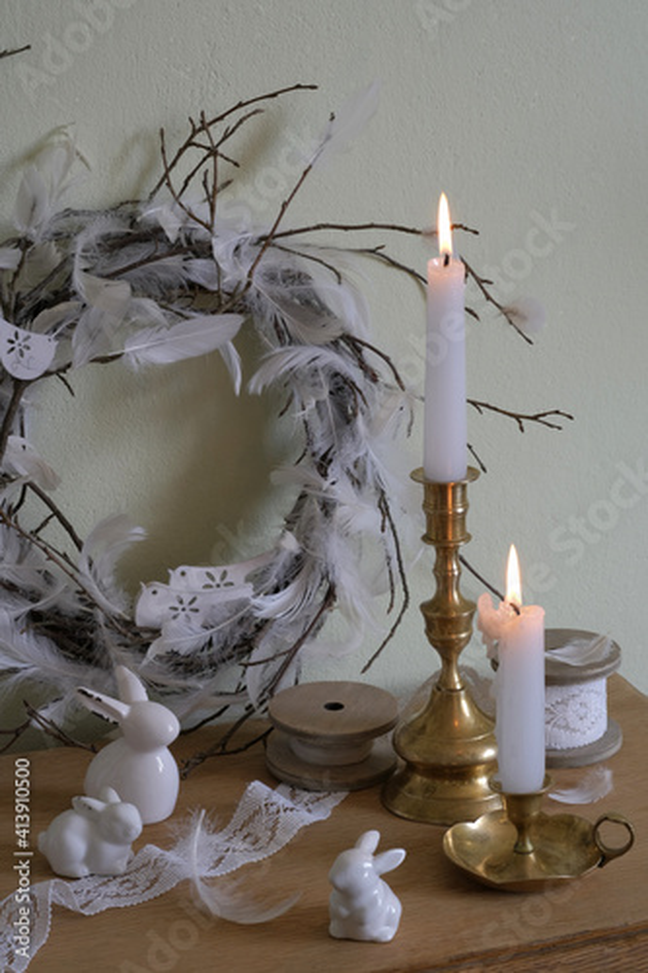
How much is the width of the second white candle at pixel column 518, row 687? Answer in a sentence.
From the image, the width of the second white candle at pixel column 518, row 687 is estimated at 2.4 cm.
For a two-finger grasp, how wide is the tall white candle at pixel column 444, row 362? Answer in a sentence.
Edge to edge, the tall white candle at pixel column 444, row 362 spans 2.0 cm.
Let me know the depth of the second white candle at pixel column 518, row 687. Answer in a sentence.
Relative to the camera, the second white candle at pixel column 518, row 687 sits at a depth of 102.2 cm.
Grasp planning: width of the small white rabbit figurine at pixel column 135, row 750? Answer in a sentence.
The true width of the small white rabbit figurine at pixel column 135, row 750 is 5.3 cm.
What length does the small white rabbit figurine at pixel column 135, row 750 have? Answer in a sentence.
The maximum extent of the small white rabbit figurine at pixel column 135, row 750 is roughly 9.1 cm.
